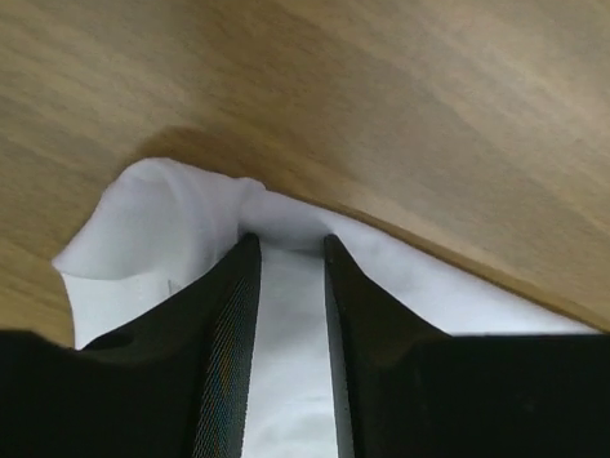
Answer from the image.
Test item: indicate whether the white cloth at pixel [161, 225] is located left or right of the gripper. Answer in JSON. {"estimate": "left"}
